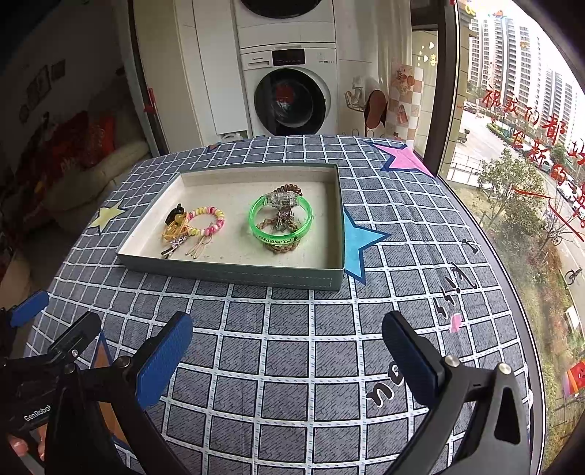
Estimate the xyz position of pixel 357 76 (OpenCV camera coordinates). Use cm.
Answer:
(45.6, -110.6, 106.5)

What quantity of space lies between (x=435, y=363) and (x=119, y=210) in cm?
54.6

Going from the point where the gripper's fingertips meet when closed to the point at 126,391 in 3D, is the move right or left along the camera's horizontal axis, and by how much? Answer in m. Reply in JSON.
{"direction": "left", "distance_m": 0.052}

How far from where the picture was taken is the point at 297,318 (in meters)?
0.207

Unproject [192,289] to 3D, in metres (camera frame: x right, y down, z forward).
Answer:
(-0.107, 0.046, 0.239)

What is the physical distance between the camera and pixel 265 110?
124.7 centimetres

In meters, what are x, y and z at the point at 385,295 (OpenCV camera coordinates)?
(0.102, 0.047, 0.213)

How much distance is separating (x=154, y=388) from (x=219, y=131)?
1.682 meters

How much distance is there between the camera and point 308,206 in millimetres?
269

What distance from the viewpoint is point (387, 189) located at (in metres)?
0.331

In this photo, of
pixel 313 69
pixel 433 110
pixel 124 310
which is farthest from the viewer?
pixel 313 69

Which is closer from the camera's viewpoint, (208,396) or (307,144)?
(208,396)

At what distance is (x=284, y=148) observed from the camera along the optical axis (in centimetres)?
47.6

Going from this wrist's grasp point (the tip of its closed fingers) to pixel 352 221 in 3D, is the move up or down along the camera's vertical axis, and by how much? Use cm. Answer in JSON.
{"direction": "up", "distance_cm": 7.3}

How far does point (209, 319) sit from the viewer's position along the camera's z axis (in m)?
0.212

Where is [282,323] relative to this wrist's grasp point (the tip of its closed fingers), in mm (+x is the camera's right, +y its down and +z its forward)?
(-5, 34, 76)

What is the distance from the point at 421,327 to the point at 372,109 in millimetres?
1233

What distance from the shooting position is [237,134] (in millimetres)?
1441

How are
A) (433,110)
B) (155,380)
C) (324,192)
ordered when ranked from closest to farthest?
1. (155,380)
2. (324,192)
3. (433,110)

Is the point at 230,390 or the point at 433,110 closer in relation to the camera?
the point at 230,390

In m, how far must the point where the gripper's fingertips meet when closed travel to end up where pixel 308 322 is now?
0.083

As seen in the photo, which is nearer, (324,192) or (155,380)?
(155,380)

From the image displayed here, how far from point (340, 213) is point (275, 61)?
4.390 ft

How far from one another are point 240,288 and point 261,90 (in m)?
1.379

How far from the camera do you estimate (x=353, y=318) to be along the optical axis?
0.201 metres

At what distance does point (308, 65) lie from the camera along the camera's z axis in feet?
3.368

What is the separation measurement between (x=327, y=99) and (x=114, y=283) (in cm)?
139.9
